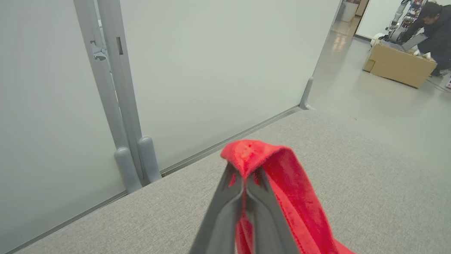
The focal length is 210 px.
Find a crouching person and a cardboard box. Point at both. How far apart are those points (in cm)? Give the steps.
Crouching person: at (444, 29), depth ≈ 227.2 cm
Cardboard box: at (399, 65), depth ≈ 213.5 cm
Offset in the image plane ≈ 84.2 cm
Depth offset = 227.2 − 213.5 = 13.7 cm
Distance = √(offset in the image plane² + depth offset²) = √(84.2² + 13.7²) = 85.3 cm
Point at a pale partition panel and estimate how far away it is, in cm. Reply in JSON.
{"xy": [202, 65], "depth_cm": 59.2}
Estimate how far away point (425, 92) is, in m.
2.11
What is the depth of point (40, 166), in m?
0.42
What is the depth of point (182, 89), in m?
0.59
